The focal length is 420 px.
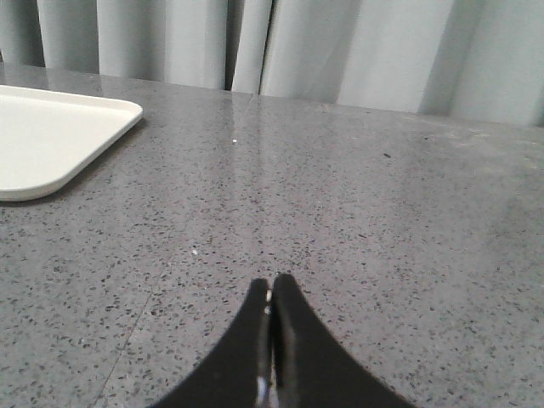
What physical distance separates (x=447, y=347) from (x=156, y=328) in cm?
14.3

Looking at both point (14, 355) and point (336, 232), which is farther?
point (336, 232)

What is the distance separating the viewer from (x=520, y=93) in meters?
0.604

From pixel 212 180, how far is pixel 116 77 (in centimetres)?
35.3

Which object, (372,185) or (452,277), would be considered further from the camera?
(372,185)

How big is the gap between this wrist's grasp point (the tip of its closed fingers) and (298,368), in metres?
0.046

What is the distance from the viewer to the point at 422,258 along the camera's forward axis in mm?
277

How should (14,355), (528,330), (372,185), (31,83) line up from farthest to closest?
(31,83), (372,185), (528,330), (14,355)

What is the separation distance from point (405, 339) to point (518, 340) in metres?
0.062

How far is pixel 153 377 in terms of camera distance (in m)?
0.178

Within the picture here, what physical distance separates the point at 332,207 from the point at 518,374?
0.533ft

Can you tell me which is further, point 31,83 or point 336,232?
point 31,83

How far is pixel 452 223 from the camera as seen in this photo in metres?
0.324

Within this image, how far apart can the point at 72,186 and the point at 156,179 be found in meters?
0.061

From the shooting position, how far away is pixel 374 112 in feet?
1.923

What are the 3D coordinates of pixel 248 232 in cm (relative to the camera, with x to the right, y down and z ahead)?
(-1.4, 2.6, 28.3)

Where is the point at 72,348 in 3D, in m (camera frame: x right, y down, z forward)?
(-0.087, 0.068, 0.187)

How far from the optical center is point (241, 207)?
312 mm

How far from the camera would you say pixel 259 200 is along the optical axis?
0.325 meters

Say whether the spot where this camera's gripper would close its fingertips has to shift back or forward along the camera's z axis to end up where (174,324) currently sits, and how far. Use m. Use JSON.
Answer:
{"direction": "forward", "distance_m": 0.088}

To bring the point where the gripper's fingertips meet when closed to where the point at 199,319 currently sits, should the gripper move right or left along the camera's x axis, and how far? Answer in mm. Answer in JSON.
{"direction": "left", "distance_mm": 38}

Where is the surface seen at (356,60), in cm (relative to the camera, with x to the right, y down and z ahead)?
(12.9, -19.7, 62.2)

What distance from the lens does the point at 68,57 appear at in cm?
63.5

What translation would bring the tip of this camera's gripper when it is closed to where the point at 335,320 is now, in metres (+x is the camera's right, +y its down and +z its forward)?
(0.031, 0.033, 0.102)

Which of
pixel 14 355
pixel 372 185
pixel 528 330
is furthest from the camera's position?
pixel 372 185

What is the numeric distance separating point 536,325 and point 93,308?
23.5cm

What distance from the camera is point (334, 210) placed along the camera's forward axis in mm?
324
